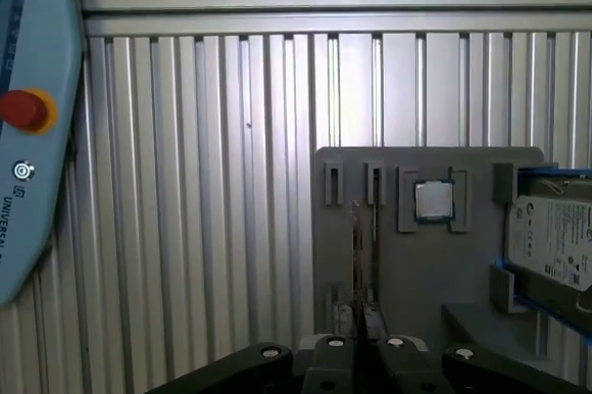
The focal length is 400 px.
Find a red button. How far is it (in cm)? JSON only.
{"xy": [23, 109], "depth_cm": 30.7}
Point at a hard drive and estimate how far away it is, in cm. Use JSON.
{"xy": [577, 252], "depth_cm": 26.5}
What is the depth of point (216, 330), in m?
0.376
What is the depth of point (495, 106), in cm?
36.4
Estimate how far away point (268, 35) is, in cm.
35.6
